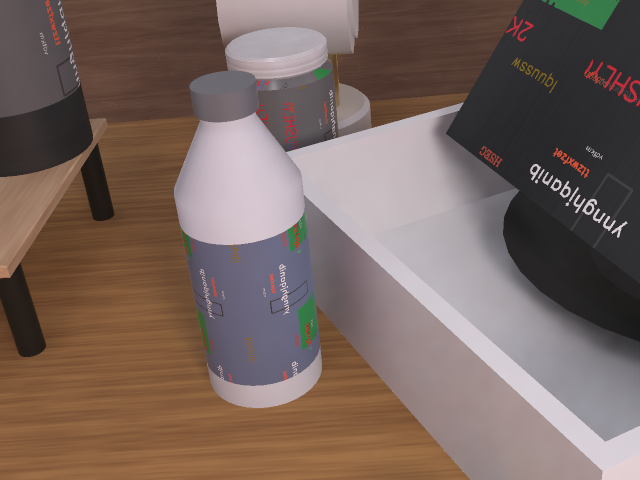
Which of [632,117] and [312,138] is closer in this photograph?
[632,117]

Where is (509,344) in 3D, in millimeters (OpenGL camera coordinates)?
(103, -57, -468)

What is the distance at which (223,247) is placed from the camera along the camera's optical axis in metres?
0.397

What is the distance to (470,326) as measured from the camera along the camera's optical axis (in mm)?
366

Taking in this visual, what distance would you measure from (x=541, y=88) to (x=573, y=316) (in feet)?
0.425

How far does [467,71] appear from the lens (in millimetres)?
1034

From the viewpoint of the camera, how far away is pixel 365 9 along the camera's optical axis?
3.265ft

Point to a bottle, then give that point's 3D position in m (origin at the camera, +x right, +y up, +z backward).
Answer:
[247,249], at (-0.033, -0.004, -0.397)

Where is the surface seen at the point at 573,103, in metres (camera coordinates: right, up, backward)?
(0.137, 0.074, -0.466)

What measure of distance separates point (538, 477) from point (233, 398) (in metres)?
0.173

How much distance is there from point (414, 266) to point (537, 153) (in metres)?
0.110

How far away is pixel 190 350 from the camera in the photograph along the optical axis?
49.3cm

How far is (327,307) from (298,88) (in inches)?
5.97

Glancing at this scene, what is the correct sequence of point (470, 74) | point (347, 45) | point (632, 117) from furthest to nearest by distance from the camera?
point (470, 74)
point (347, 45)
point (632, 117)

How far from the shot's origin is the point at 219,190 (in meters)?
0.387

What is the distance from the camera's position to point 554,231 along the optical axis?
54.3cm

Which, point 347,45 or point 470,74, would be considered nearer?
point 347,45

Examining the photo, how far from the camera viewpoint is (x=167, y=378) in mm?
473
